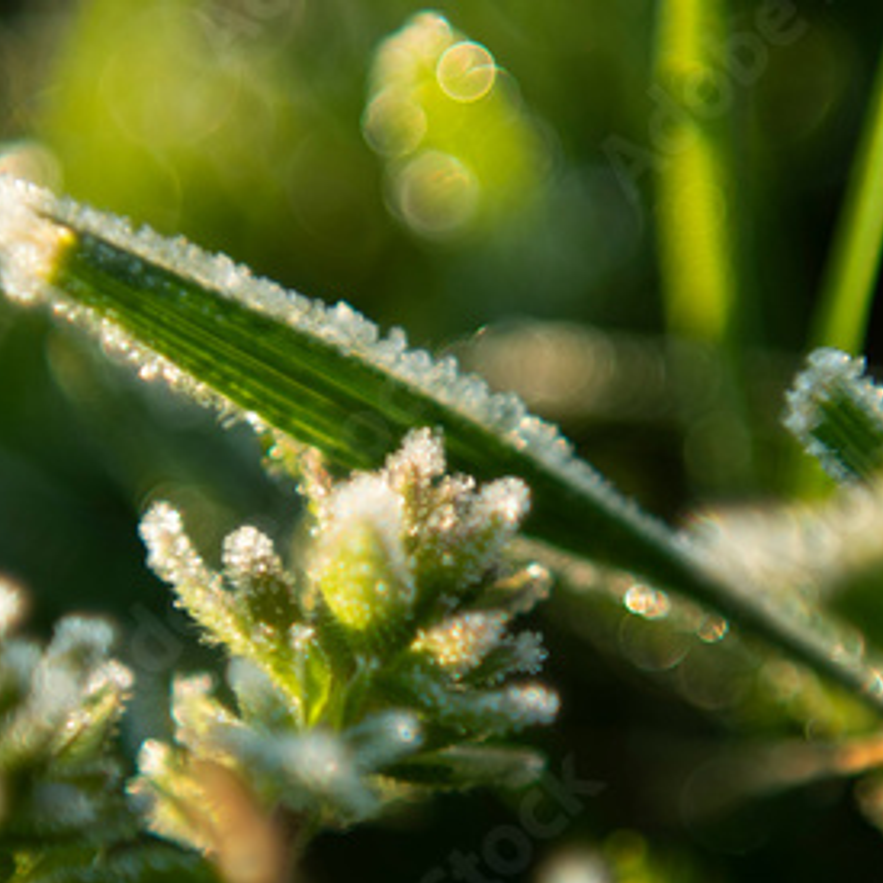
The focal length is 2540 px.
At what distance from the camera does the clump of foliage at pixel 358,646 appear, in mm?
The clump of foliage at pixel 358,646 sits about 91 millimetres away.
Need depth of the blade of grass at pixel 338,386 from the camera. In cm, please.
Approximately 10.1 centimetres.
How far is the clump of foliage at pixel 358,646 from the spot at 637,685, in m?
Close to 0.050 metres.
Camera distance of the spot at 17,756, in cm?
Approximately 9.1 centimetres.
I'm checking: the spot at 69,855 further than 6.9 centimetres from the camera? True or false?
true
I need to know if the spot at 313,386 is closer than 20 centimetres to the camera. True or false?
true
